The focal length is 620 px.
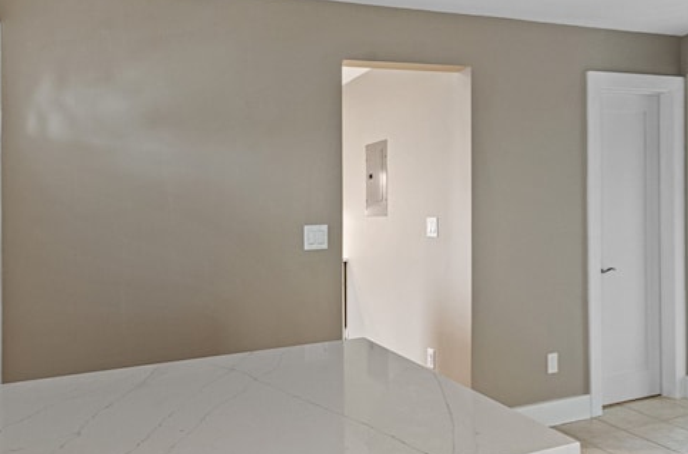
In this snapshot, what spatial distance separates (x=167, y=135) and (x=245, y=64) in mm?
516

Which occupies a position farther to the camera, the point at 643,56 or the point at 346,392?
the point at 643,56

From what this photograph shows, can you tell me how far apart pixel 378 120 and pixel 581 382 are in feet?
7.66

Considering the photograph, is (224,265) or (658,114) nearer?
(224,265)

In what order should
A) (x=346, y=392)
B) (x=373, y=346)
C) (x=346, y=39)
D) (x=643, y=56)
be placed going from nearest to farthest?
(x=346, y=392), (x=373, y=346), (x=346, y=39), (x=643, y=56)

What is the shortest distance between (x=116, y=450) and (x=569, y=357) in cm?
330

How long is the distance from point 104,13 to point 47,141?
0.63 m

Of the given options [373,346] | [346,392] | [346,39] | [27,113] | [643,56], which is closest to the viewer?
[346,392]

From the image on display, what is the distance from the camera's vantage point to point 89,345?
2813 mm

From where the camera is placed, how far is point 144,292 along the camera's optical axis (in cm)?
289

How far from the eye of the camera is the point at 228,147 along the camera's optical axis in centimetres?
301

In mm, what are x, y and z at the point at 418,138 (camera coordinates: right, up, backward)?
(489, 582, -4096)

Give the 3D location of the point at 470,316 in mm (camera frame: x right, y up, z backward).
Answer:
(722, -511, -3511)

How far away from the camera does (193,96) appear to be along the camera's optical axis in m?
2.95

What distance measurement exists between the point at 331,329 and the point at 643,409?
2.19 metres

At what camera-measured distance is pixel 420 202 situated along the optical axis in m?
4.10

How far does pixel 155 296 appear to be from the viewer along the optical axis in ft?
9.54

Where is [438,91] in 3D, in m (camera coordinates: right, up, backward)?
(0.58, 0.83, -3.83)

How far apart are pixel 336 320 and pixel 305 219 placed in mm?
552

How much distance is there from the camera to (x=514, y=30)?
3586mm

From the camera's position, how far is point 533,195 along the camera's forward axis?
12.0ft

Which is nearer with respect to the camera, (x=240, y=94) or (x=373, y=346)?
(x=373, y=346)

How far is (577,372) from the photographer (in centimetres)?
380
